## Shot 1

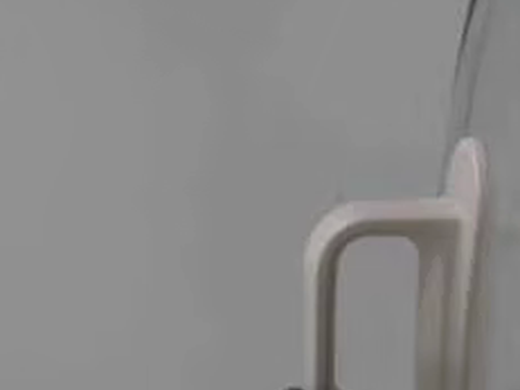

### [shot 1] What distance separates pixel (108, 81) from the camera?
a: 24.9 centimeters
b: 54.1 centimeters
b

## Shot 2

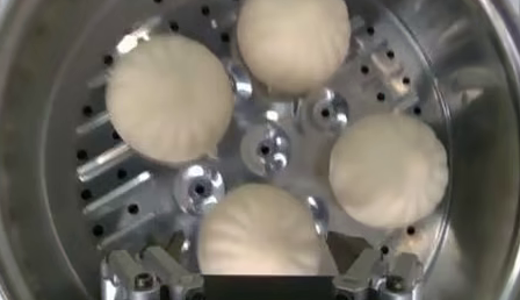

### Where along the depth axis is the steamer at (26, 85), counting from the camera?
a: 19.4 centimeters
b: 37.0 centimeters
a

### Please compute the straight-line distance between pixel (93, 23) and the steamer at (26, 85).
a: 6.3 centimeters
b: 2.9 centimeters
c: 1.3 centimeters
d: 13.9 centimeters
a

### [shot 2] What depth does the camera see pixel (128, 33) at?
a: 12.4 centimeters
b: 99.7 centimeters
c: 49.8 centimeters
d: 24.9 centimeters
d

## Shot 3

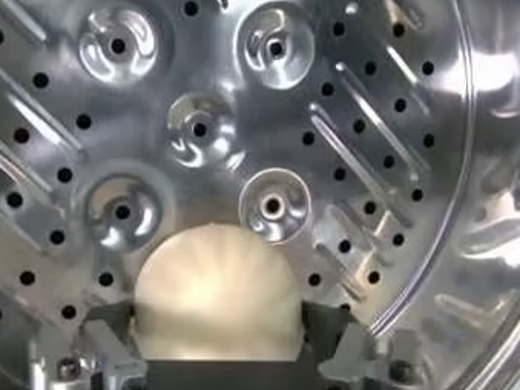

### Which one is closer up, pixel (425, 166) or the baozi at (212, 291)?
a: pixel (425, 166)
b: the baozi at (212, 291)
b

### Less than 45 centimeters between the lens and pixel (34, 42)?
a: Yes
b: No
a

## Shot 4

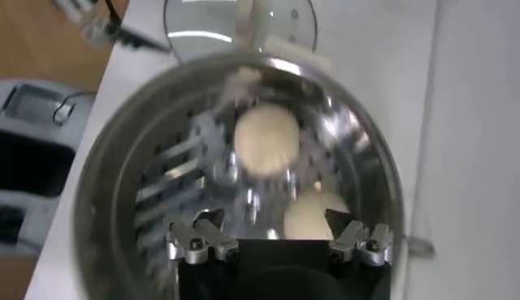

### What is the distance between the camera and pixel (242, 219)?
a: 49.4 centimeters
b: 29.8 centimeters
b

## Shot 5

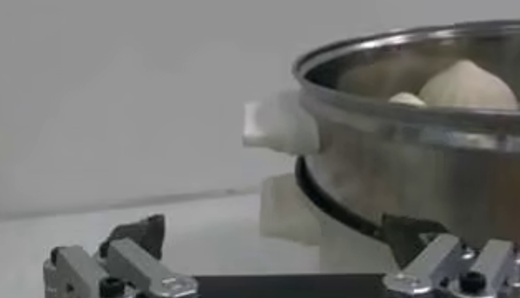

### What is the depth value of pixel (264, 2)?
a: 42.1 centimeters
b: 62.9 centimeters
b

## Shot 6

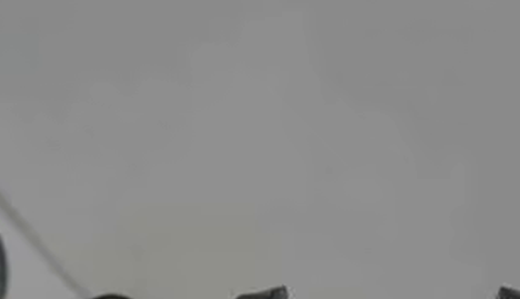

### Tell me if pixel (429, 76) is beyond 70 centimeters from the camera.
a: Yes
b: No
b

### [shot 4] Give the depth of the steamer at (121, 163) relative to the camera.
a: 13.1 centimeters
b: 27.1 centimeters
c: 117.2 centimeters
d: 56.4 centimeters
b

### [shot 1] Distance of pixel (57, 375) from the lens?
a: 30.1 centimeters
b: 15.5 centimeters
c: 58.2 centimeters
c

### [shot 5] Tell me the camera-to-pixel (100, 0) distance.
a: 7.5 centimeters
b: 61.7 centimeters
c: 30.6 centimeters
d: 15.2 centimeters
b

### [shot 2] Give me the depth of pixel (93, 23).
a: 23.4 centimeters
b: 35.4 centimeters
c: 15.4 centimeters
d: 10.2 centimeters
a

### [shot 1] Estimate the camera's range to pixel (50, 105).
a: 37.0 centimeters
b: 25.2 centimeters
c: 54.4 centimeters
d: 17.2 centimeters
c

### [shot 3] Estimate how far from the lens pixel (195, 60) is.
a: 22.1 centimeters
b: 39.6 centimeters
a

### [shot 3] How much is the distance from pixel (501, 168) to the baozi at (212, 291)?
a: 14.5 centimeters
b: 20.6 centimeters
a

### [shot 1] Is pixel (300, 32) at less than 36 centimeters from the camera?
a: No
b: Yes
a

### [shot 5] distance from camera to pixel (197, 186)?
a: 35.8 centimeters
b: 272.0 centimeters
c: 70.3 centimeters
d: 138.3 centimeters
c

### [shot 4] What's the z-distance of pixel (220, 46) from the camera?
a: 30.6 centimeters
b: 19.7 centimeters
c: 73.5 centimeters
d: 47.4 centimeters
d

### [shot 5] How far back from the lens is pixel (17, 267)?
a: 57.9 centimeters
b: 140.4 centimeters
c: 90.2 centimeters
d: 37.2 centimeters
a

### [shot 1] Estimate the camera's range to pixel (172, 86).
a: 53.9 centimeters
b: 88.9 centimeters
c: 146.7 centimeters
a

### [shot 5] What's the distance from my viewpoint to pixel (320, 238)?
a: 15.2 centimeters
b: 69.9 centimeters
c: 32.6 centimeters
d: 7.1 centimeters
c

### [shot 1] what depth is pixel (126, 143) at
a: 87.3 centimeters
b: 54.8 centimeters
b

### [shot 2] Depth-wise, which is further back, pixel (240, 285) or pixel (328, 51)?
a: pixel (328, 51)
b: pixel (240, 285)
a

